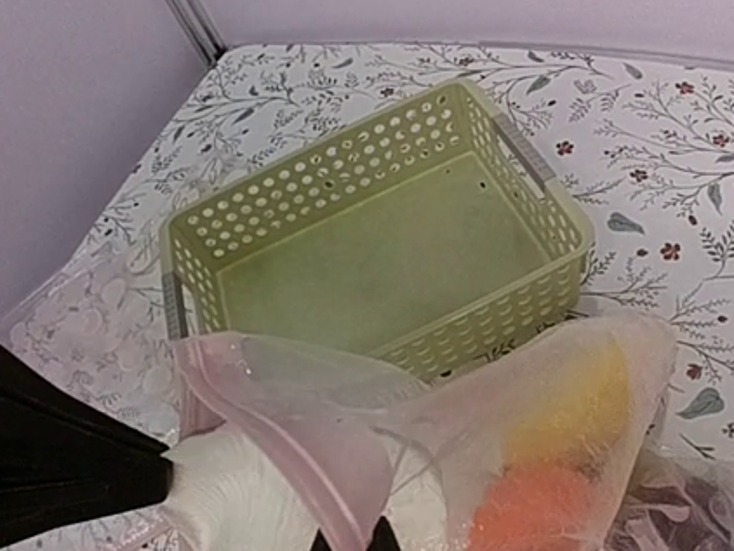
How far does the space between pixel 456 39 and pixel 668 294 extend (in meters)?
0.402

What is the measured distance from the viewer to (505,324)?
1.293 feet

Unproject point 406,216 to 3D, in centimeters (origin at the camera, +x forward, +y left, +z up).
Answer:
(51.8, -3.4, 5.2)

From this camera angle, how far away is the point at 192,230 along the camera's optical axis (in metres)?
0.501

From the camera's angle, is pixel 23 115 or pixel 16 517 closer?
pixel 16 517

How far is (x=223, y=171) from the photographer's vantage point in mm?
636

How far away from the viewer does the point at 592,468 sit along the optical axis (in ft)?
0.875

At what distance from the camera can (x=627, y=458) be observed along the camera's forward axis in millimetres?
275

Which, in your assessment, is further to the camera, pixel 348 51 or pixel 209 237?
pixel 348 51

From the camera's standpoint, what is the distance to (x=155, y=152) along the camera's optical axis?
70.5cm

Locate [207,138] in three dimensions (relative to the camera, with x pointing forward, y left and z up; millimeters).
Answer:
(683, 192, 164)

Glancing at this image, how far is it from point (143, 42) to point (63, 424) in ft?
2.438

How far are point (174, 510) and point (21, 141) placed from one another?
0.626 meters

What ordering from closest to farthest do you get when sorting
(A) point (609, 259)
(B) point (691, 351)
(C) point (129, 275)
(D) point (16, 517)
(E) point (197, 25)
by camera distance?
(D) point (16, 517), (B) point (691, 351), (A) point (609, 259), (C) point (129, 275), (E) point (197, 25)

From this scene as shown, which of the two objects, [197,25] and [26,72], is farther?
[197,25]

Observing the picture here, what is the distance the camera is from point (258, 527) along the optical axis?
13.4 centimetres

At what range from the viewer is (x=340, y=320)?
1.568 ft

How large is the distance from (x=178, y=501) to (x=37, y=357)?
0.524m

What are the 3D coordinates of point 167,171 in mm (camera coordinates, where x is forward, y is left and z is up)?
(674, 238, 123)

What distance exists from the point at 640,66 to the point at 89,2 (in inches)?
25.82

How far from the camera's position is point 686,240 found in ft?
1.375

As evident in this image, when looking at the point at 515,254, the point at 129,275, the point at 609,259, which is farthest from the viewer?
the point at 129,275

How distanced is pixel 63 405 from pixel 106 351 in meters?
0.451
